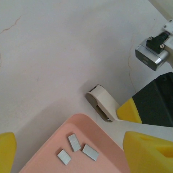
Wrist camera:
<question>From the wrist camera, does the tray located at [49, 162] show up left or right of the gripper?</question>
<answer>For the tray located at [49, 162], it's left.</answer>
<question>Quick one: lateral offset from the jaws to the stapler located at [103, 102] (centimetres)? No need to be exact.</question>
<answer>Close to 5 centimetres to the right.</answer>
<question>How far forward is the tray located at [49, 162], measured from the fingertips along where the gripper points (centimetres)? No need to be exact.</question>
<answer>6 centimetres more.</answer>
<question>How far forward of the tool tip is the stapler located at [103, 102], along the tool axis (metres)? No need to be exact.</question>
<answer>Looks like 0.12 metres.</answer>
